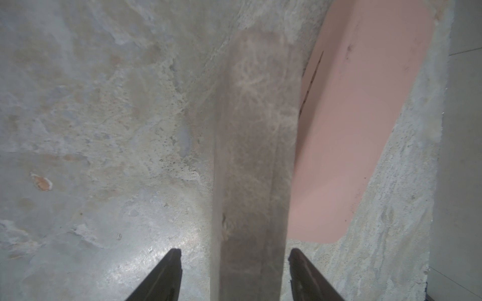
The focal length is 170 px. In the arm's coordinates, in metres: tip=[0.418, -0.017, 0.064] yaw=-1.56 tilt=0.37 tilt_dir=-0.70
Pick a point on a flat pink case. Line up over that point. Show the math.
Flat pink case: pixel (365, 130)
Where the gripper would land: (235, 253)
Error right in the picture ≈ 0.098 m
Error up in the picture ≈ 0.063 m
Picture right, in the arm's axes = (cos(yaw), sin(yaw)) = (cos(-1.56), sin(-1.56)) = (0.011, -1.000)
Picture up, in the arm's axes = (-sin(yaw), cos(yaw)) = (1.000, 0.011)
Move = error right · picture right + error up · picture up = 0.098 · (0.011, -1.000) + 0.063 · (1.000, 0.011) = (0.064, -0.097) m
Target = tip + move = (0.418, -0.017) + (0.064, -0.097) = (0.482, -0.114) m
Distance to move = √(0.064² + (-0.097)²) = 0.116 m
Lined up already (within 0.02 m)? 0.116 ≥ 0.02, so no
